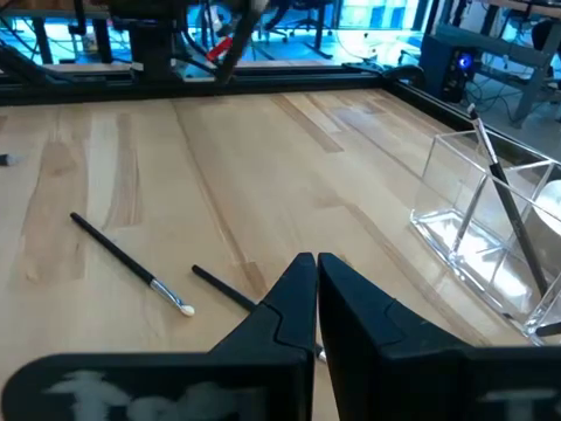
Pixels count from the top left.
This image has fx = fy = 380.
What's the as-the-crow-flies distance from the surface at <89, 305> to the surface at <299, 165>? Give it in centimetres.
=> 23.8 cm
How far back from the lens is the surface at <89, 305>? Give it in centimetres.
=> 23.1 cm
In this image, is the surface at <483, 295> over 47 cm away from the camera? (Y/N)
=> N
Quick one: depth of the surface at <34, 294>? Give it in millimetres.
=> 234 mm
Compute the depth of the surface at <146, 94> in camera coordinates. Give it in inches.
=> 20.2 in
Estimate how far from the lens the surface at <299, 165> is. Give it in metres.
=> 0.395 m
